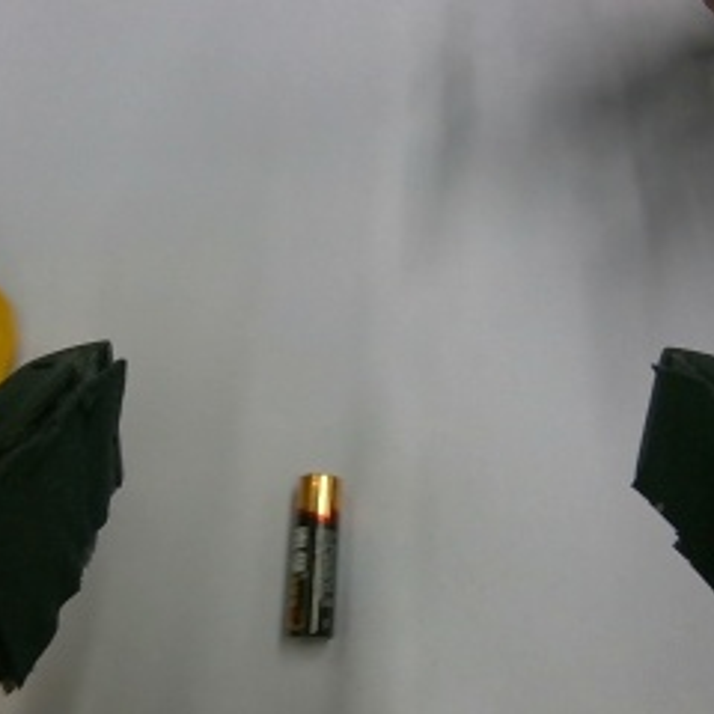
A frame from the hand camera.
Operator: What is the true length of the black-and-gold battery, not its size in pixels?
Robot: About 4.8 centimeters.
Operator: For a two-finger grasp, how wide is the black-and-gold battery?
Robot: Looks like 1.5 centimeters.
